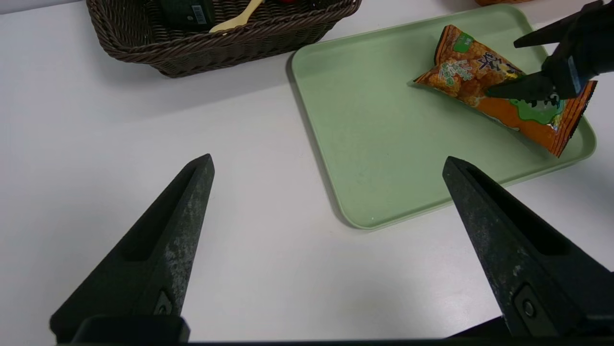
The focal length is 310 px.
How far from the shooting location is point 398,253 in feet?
1.233

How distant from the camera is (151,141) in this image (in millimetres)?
399

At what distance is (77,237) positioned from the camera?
0.360 m

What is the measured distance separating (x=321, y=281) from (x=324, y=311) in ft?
0.109

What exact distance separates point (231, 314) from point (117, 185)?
8.27 inches

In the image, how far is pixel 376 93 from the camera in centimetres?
43.4

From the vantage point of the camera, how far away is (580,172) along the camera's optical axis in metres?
0.420

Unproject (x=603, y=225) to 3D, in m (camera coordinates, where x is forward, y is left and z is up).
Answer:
(0.401, -0.389, -0.065)

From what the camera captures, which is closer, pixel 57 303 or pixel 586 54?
pixel 586 54

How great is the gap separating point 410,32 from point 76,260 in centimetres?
54.0

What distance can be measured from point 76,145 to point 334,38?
1.247 ft

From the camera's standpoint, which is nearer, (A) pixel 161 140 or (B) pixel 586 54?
(B) pixel 586 54

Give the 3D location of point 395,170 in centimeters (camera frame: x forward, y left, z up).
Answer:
(40.4, -11.6, 0.6)

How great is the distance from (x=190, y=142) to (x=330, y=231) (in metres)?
0.213

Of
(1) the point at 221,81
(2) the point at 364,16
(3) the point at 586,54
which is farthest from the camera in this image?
(2) the point at 364,16

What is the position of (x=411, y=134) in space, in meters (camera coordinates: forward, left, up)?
(0.419, -0.143, 0.054)

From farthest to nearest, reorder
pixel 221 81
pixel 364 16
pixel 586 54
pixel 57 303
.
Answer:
pixel 364 16
pixel 221 81
pixel 57 303
pixel 586 54

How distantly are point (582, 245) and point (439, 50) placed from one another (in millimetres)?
316

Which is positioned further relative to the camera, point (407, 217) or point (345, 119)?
point (345, 119)

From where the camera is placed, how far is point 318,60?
444 millimetres

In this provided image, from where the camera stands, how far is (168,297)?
78 mm

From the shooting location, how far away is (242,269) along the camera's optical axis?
360mm

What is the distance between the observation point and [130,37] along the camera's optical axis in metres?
0.359
